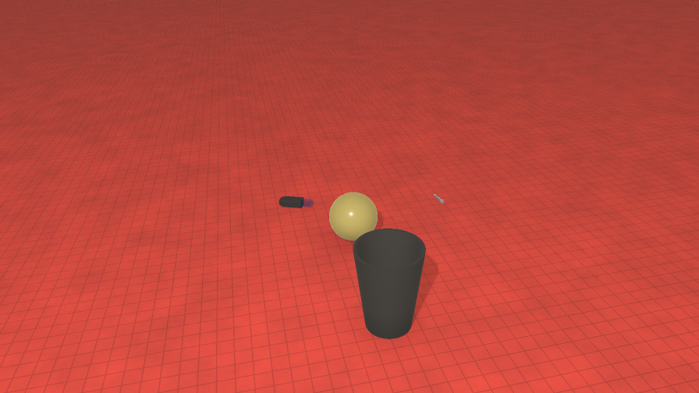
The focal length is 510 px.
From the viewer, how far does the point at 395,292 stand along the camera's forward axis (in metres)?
0.501

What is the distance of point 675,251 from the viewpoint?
0.664 metres

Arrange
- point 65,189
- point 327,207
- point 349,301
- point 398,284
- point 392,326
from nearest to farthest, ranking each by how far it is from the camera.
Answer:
point 398,284
point 392,326
point 349,301
point 327,207
point 65,189

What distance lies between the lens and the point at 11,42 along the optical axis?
202.5 cm

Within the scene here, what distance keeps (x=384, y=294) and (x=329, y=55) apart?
4.267 ft

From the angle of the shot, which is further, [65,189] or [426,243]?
[65,189]

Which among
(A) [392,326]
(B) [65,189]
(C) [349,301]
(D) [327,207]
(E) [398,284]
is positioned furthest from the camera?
(B) [65,189]

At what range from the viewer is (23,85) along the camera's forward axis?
146.2 centimetres

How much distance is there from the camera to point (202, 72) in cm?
153.5

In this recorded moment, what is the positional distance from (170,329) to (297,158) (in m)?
0.461

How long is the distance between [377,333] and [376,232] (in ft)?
0.350

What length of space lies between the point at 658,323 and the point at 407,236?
0.288m

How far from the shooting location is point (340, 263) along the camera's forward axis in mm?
661

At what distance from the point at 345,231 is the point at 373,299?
0.571 feet

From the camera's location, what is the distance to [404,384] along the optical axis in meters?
0.488

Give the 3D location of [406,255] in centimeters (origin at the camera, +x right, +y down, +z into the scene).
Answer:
(6.1, 6.3, 54.9)

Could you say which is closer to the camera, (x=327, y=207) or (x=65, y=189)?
(x=327, y=207)

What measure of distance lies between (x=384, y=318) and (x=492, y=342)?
0.383 ft

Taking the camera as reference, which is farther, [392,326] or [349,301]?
[349,301]

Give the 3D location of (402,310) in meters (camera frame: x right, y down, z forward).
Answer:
(0.055, 0.117, 0.520)

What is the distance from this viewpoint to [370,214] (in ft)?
2.218

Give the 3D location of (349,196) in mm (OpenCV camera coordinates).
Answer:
(1, -1, 683)

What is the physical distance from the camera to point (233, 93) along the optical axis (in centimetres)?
133.7
